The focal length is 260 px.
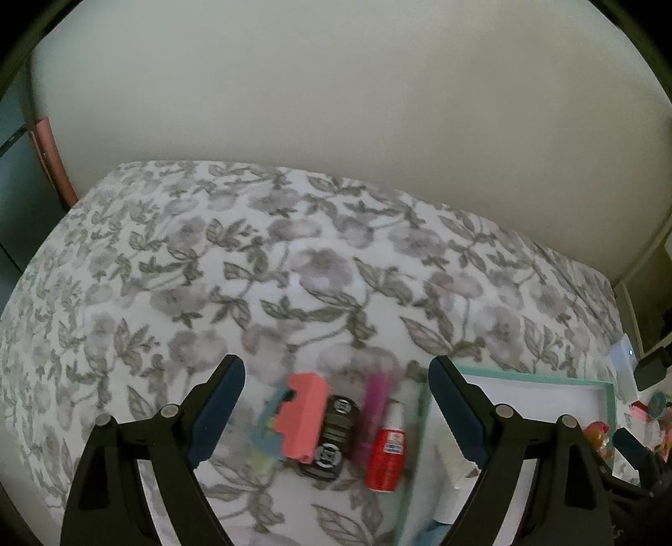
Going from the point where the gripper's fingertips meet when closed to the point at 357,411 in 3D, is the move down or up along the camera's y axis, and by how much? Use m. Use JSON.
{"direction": "down", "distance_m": 0.066}

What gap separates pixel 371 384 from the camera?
0.693 ft

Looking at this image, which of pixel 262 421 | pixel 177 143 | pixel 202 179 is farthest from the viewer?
pixel 177 143

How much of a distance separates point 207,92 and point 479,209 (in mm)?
560

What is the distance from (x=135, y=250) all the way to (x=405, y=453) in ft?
1.387

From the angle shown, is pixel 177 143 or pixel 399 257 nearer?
pixel 399 257

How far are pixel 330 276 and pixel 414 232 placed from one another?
0.142 meters

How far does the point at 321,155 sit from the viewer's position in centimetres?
40.6

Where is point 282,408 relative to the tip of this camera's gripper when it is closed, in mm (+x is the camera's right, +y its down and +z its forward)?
(-40, 57, 51)

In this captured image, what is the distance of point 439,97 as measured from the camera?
0.281 metres

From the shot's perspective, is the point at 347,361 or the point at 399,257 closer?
the point at 347,361

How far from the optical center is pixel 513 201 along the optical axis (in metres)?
0.351

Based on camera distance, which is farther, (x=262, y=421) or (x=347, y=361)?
(x=347, y=361)

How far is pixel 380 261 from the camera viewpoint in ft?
0.974

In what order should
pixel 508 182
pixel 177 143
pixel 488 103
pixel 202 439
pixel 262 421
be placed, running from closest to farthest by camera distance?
pixel 202 439 → pixel 262 421 → pixel 488 103 → pixel 508 182 → pixel 177 143

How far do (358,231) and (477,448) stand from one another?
0.292m

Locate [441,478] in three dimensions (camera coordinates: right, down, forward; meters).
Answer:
(0.091, 0.162, 0.164)

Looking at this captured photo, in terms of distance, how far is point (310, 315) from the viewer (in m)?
0.254

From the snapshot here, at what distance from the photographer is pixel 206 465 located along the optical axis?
0.164 meters

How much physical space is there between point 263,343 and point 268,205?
21.1cm

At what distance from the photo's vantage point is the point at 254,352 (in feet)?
0.753

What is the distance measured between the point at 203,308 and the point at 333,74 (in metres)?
0.381

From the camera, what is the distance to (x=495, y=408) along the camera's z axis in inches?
2.63

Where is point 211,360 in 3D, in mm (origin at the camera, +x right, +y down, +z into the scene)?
(-119, 69, 221)

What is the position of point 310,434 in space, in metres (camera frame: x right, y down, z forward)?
(-0.017, 0.102, 0.160)

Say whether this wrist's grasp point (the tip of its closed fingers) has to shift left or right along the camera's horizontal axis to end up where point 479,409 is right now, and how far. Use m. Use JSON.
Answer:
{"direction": "right", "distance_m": 0.048}

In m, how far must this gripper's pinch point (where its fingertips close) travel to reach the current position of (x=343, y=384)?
0.100
